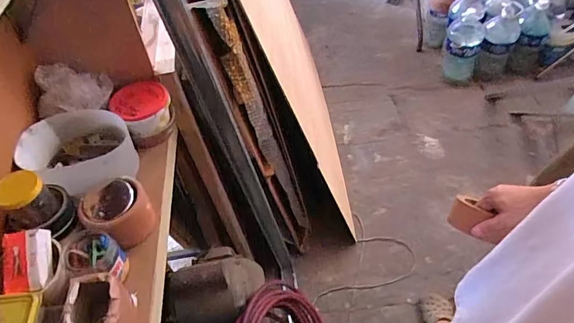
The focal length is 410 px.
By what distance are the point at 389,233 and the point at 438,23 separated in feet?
4.402

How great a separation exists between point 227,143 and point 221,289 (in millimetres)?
346

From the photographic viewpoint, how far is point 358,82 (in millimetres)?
2229

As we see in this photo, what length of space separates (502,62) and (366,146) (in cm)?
84.2

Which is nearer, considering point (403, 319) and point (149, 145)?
point (149, 145)

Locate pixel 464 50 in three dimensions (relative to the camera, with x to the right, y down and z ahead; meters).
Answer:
(0.873, -0.547, 1.977)

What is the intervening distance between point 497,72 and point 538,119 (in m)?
0.355

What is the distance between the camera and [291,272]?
4.772 ft

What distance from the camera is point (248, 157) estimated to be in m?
1.069

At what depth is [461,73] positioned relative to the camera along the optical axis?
80.61 inches

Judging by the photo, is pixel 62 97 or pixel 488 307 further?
pixel 62 97

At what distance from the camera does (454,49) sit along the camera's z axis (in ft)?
6.491

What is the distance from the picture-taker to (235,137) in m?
0.995

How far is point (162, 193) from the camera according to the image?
2.507ft

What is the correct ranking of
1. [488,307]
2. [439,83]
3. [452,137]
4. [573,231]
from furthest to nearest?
[439,83], [452,137], [488,307], [573,231]

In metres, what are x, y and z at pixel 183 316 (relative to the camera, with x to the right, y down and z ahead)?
(-0.248, 0.371, 1.001)

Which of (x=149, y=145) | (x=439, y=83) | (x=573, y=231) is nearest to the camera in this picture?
(x=573, y=231)

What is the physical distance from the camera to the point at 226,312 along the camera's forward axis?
1005 mm

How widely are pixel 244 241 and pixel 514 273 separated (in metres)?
0.912

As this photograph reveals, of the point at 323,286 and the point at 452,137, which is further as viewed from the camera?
the point at 452,137

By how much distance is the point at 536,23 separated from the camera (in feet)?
6.470

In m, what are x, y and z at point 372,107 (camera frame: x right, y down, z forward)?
(0.437, -0.276, 2.079)

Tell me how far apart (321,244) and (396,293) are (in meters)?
0.312
